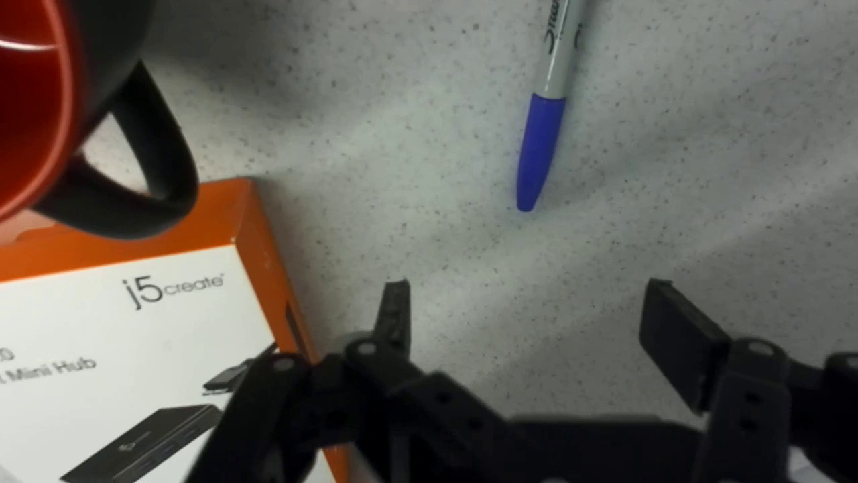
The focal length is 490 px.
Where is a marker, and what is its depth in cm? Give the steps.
Location: (561, 41)
Endpoints: (531, 101), (564, 107)
Size in the image = sqrt((564 - 531)^2 + (107 - 101)^2) = 34 px
Physical size: about 1.3 cm
Distance from the camera = focal length * physical size / size in the image = 490 * 1.3 / 34 = 18.7 cm
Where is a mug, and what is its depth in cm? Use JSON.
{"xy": [76, 78], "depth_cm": 8.1}
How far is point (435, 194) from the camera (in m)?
0.207
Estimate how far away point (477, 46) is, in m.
0.173
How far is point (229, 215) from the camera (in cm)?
16.8
